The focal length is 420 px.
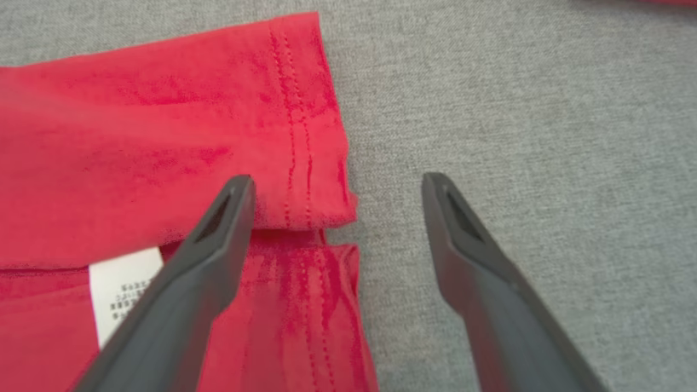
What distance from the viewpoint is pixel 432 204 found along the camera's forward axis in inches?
3.98

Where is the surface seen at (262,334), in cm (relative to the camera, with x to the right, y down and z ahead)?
(-2.5, 3.9, 12.3)

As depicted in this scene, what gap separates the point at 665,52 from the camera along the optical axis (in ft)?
0.53

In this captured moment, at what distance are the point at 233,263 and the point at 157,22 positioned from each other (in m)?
0.13

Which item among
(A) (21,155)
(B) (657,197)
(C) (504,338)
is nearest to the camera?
(C) (504,338)

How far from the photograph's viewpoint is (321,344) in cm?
12.2

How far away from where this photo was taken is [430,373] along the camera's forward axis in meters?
0.13

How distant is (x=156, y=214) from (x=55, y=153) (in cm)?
3.9

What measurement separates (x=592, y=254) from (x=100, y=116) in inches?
6.54

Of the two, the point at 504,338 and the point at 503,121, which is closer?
the point at 504,338

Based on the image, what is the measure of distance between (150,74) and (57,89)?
34 mm

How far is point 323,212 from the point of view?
0.402 feet

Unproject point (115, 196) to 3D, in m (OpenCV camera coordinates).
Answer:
(-0.072, 0.000, 0.126)

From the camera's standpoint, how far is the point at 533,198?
0.14 metres

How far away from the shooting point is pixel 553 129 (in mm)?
152

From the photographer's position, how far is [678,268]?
0.456 feet

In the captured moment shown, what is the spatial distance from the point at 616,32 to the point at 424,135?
0.09m

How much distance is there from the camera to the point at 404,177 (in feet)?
0.48

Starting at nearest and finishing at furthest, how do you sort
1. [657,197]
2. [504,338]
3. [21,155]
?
1. [504,338]
2. [21,155]
3. [657,197]

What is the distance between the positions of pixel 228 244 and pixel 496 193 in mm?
96

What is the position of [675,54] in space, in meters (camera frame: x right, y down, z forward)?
(0.124, -0.053, 0.159)

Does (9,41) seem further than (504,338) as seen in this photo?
Yes

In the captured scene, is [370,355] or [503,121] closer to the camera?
[370,355]
